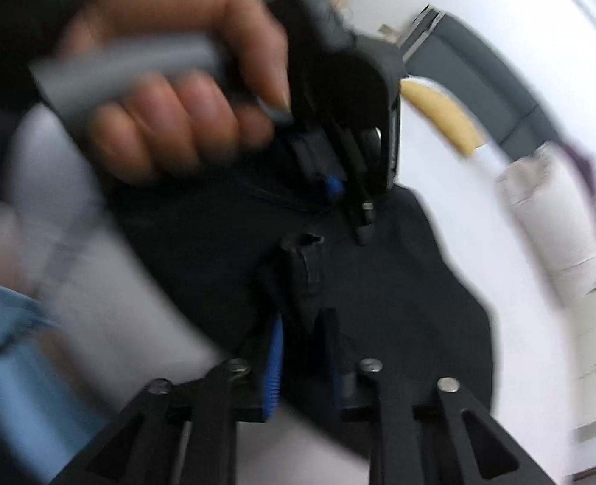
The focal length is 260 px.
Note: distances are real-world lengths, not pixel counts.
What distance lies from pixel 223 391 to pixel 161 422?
0.02 meters

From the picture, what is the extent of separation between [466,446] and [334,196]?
0.17 meters

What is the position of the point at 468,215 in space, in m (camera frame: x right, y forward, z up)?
(0.354, 0.461, 0.057)

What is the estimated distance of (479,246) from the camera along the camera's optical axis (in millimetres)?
409

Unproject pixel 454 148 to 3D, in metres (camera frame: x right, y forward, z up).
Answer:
(0.572, 0.798, 0.351)

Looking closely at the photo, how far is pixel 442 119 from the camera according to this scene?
789 millimetres

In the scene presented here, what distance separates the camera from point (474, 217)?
0.48 m

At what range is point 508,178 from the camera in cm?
113.3

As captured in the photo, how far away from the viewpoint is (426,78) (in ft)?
4.76

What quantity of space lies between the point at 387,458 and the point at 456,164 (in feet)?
2.68

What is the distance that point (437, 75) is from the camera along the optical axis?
1.40 metres

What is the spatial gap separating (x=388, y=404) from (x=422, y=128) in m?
0.80

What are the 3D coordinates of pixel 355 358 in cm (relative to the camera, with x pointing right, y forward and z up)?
(2.0, 8.4, -4.0)

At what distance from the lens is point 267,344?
0.298 ft

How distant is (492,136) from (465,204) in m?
1.56

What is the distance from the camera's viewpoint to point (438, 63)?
135.4cm

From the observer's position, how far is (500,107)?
50.42 inches
